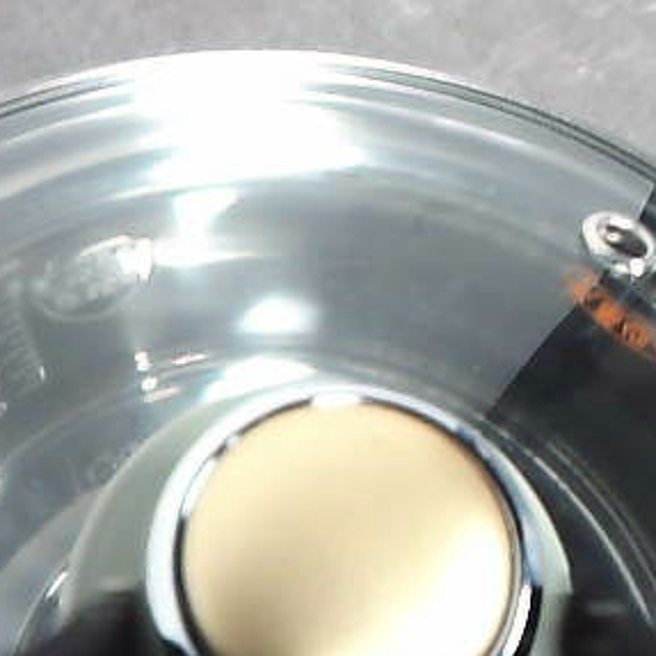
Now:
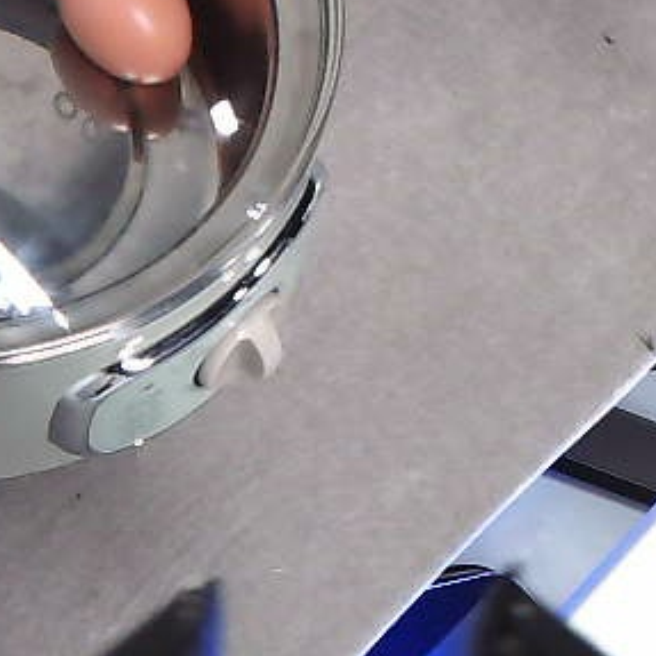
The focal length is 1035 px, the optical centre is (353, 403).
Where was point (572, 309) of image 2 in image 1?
out of view
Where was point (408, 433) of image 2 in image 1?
out of view
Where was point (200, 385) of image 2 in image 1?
out of view
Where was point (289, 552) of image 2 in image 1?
out of view
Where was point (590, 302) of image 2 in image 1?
out of view
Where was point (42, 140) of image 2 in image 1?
out of view
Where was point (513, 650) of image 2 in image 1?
on the gripper
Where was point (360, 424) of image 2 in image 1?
out of view
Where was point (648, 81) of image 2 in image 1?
out of view
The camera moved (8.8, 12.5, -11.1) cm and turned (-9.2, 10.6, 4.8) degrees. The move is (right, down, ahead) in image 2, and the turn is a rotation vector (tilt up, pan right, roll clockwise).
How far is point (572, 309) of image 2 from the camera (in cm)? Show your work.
In image 1: out of view, so can't triangulate
Estimated depth: about 47.7 cm
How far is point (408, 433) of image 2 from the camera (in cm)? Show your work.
In image 1: out of view, so can't triangulate
Estimated depth: about 43.9 cm
